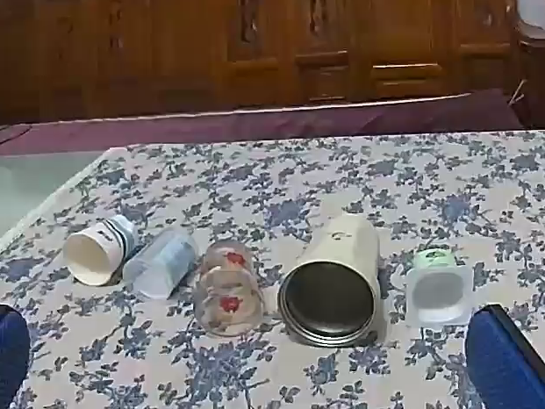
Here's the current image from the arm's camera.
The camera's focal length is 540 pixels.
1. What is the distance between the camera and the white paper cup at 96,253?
approx. 61.8 cm
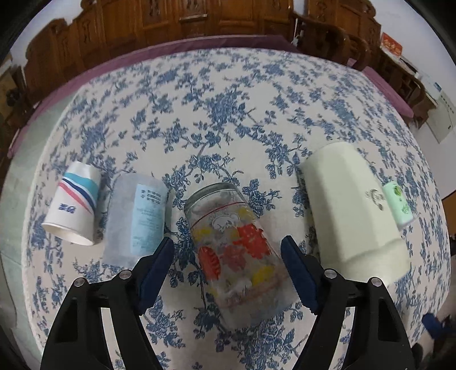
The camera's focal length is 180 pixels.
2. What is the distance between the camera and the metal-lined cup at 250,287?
approx. 9.8 cm
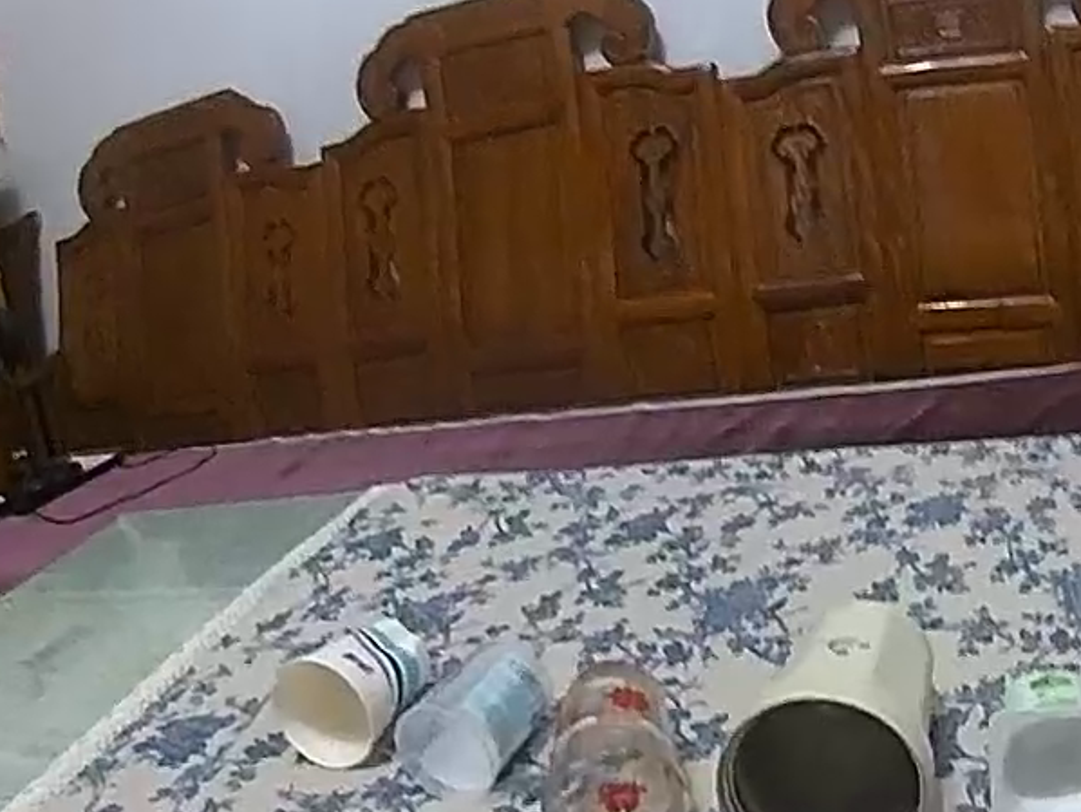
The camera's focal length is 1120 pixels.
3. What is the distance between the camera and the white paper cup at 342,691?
approx. 60.3 cm
